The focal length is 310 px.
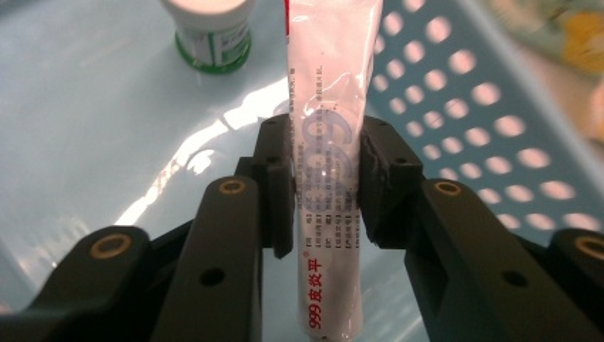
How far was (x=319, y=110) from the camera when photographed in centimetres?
9.0

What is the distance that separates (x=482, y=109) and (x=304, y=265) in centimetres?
9.1

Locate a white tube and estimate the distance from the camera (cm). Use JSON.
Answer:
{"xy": [328, 143], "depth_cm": 9.0}

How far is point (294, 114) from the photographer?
9.3 centimetres

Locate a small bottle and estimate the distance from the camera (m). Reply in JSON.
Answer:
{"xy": [211, 33], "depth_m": 0.130}

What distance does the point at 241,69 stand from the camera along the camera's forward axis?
0.170 m

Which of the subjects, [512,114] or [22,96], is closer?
[512,114]

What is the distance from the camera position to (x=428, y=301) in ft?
0.231

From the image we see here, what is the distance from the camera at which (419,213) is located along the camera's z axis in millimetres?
76

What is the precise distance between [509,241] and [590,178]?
0.237 feet

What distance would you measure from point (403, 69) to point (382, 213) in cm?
8.5

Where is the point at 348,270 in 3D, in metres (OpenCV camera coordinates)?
(0.014, 0.031, 0.096)

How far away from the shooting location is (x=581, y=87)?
0.209 m

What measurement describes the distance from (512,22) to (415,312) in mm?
198

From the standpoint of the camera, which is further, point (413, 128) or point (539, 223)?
point (413, 128)

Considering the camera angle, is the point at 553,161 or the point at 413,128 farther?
the point at 413,128

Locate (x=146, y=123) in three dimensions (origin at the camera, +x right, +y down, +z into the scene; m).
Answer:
(-0.080, -0.025, 0.159)

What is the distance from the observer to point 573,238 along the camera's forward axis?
65 mm

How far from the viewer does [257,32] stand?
174 millimetres
